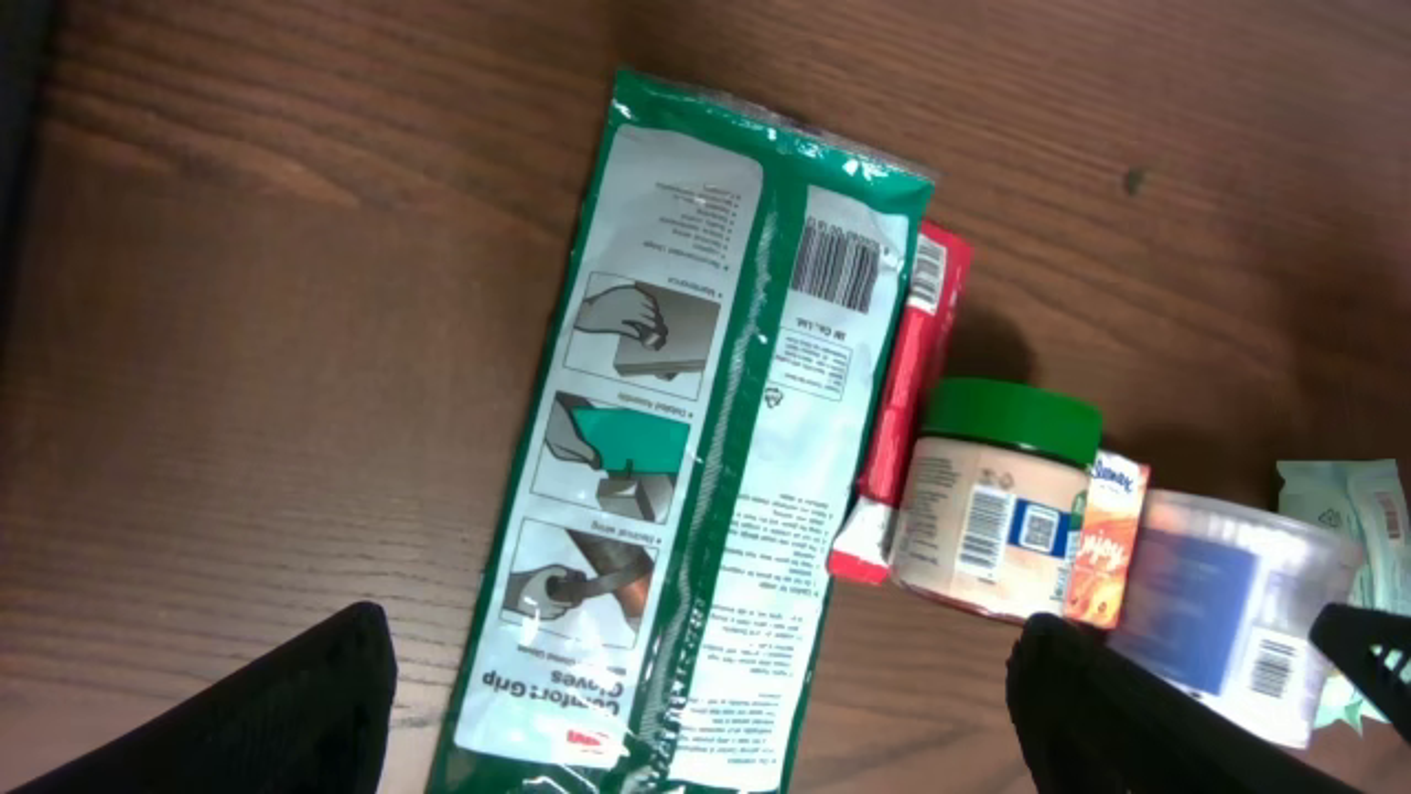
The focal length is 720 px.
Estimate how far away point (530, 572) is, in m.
0.259
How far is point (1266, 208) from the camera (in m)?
0.367
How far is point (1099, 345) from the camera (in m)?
0.339
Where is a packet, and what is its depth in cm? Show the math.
Location: (653, 603)
Edge pixels: (526, 430), (844, 514)
Apparent size = sqrt((844 - 526)^2 + (514 - 430)^2) = 329 px
True size ≈ 13.0 cm
Distance from the camera = focal length * true size / apparent size = 720 * 13.0 / 329 = 28.4 cm
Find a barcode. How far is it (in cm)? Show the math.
Location: (834, 263)
Edge pixels: (798, 252), (876, 278)
Apparent size = sqrt((876 - 798)^2 + (278 - 252)^2) = 82 px
True size ≈ 3.5 cm
Distance from the camera = focal length * true size / apparent size = 720 * 3.5 / 82 = 30.7 cm
